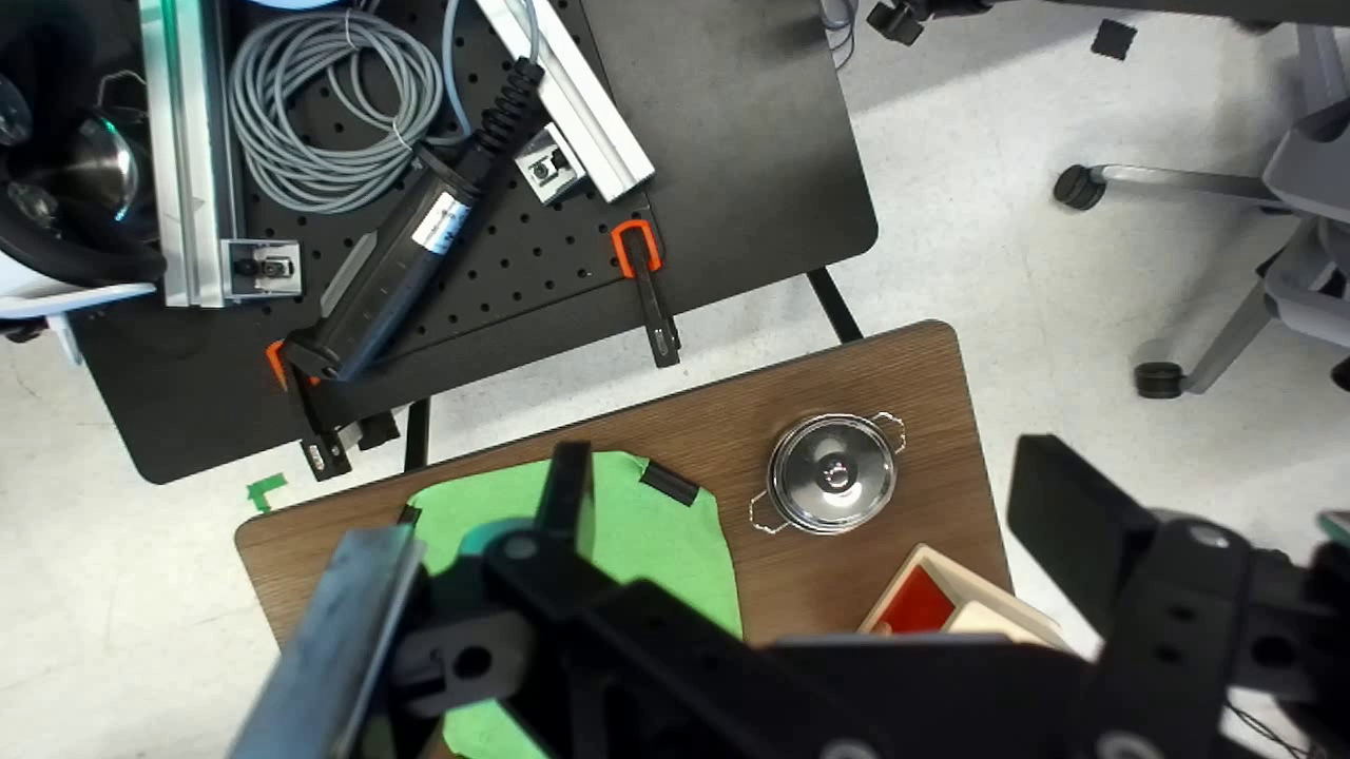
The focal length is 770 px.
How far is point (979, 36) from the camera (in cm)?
122.0
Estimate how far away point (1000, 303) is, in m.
1.297
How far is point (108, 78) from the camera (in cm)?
53.0
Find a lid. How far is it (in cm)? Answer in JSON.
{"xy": [831, 465], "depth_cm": 63.4}
